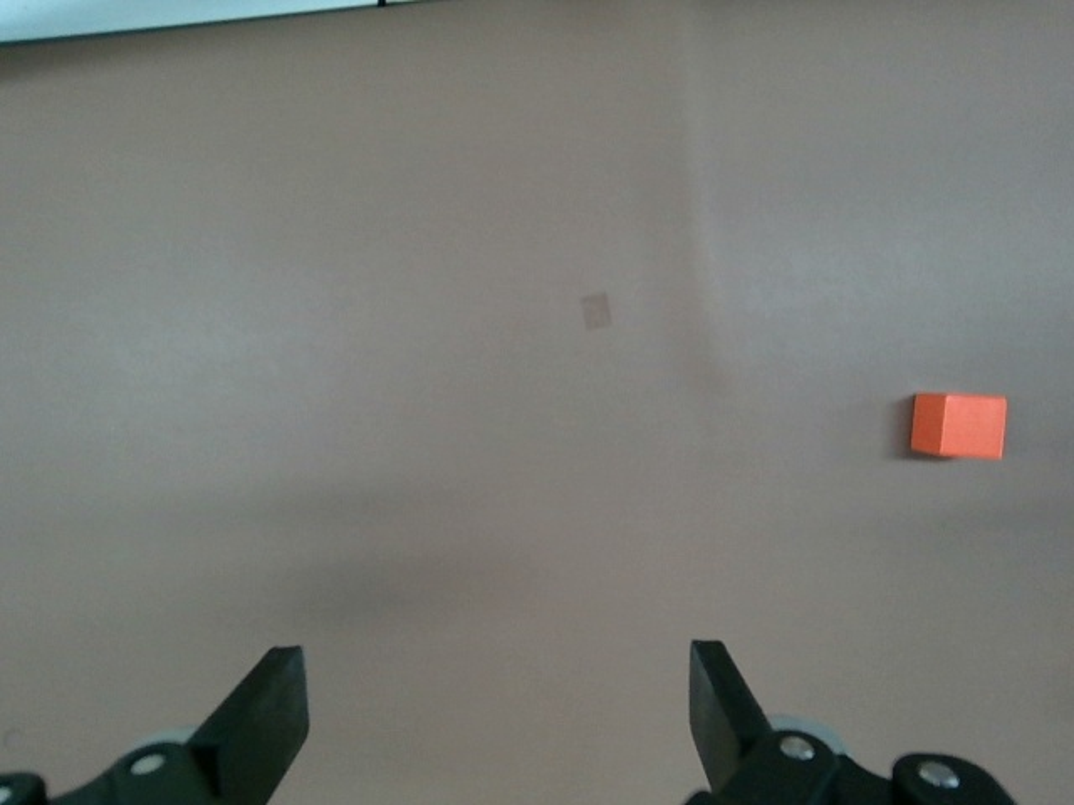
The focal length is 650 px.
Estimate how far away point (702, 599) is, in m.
0.57
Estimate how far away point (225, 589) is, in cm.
59.8
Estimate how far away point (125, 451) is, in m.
0.59
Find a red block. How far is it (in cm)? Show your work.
Position in the image: (957, 426)
Endpoints: (957, 457), (961, 395)
Span in the image = sqrt((961 - 957)^2 + (457 - 395)^2) = 62 px
Physical span: about 4.9 cm
Depth = focal length * physical span / span in the image = 650 * 4.9 / 62 = 51.4 cm
